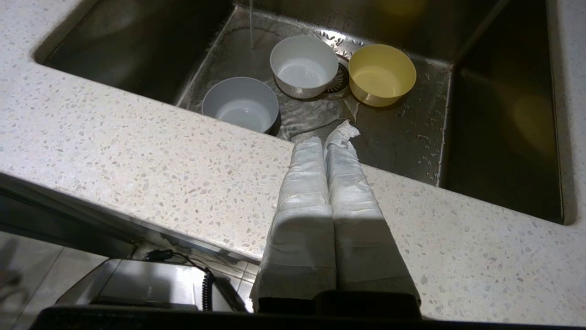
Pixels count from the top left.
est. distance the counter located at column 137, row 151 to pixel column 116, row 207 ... 1.8 inches.
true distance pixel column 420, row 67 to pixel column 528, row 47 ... 8.6 inches.
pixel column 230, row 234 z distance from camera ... 8.3 inches.
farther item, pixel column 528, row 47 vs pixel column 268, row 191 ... Pixel column 528, row 47.
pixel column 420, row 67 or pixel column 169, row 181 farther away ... Pixel column 420, row 67.
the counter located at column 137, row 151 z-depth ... 9.2 inches.
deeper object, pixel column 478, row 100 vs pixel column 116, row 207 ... Pixel column 478, row 100.
